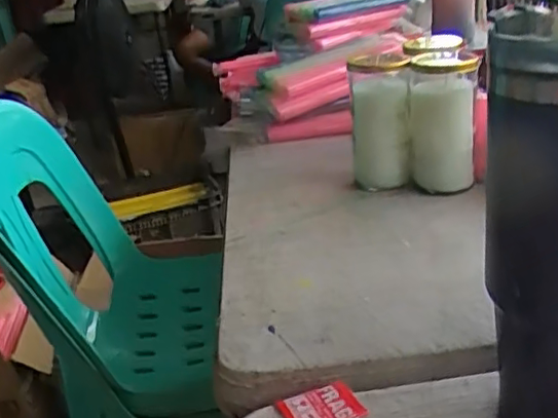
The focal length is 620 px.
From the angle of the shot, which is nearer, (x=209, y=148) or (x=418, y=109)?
(x=418, y=109)

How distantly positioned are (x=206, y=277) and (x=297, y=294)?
0.606 metres

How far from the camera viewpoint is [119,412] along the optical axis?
0.844 metres

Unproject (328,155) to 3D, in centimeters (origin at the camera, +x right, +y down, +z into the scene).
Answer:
(6.8, -7.4, 85.0)

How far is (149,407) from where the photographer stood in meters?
0.849

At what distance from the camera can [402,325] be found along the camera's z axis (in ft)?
1.575

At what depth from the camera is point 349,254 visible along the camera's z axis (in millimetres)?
578

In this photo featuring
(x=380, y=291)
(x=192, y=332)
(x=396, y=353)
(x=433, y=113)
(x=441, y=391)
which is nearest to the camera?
(x=441, y=391)

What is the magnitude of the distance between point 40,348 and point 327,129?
0.826 meters

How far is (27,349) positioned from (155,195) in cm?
106.9

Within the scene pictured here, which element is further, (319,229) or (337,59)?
(337,59)

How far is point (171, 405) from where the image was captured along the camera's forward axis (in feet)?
2.777

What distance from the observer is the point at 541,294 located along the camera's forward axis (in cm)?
32.7

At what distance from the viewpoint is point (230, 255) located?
0.611 m

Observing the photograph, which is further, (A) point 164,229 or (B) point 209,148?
(A) point 164,229

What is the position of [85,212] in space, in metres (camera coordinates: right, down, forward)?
(-0.333, 0.005, 1.064)

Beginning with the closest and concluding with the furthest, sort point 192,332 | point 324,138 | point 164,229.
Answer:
point 324,138
point 192,332
point 164,229

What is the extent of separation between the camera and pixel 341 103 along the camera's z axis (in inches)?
36.08

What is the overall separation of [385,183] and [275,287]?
0.255 m

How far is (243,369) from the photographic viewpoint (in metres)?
0.449

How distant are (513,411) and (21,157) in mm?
816

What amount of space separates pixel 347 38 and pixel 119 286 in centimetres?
59.8

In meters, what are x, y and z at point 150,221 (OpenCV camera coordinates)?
(-0.426, 0.041, 2.046)
